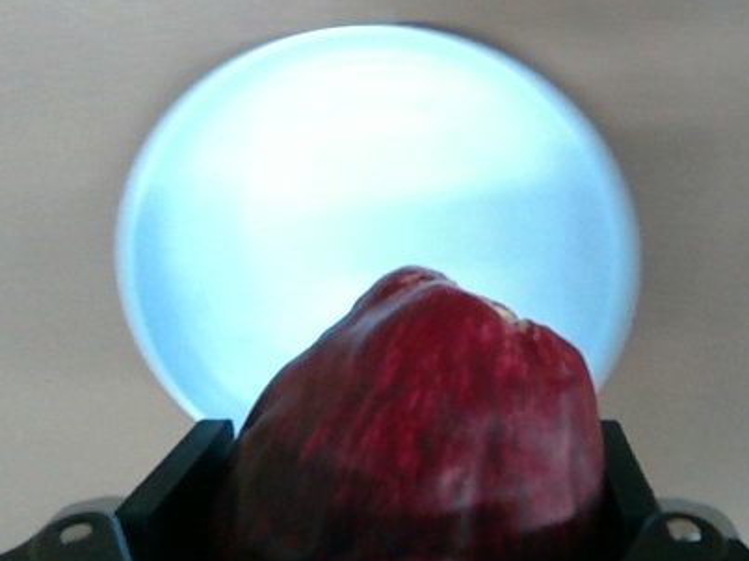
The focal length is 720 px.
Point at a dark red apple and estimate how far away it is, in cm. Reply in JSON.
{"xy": [411, 493], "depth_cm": 11.3}
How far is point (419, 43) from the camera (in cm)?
26.4
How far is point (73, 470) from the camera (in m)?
0.336
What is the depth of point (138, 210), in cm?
27.6
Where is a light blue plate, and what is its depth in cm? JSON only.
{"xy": [344, 155], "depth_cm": 28.4}
